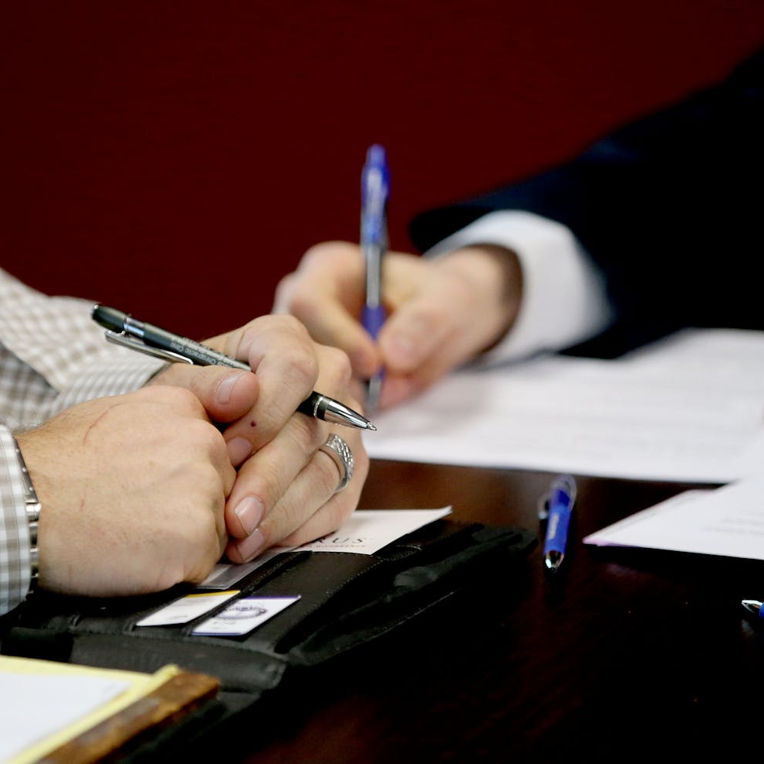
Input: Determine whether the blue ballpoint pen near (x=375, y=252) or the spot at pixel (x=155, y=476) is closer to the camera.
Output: the spot at pixel (x=155, y=476)
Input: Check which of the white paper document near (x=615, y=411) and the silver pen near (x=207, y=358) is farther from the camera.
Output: the white paper document
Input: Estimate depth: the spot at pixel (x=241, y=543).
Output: roughly 62.5cm
